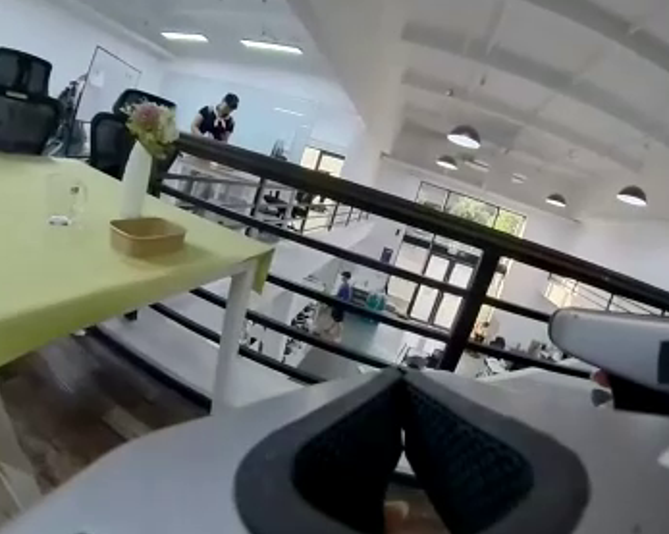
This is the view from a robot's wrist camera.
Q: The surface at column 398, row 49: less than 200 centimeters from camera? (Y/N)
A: N
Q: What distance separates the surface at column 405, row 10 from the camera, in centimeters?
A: 304 centimeters
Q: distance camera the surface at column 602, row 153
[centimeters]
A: 381 centimeters
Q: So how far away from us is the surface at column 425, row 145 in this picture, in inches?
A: 230 inches
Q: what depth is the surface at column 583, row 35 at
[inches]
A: 77 inches
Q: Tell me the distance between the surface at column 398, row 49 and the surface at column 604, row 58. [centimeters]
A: 316 centimeters
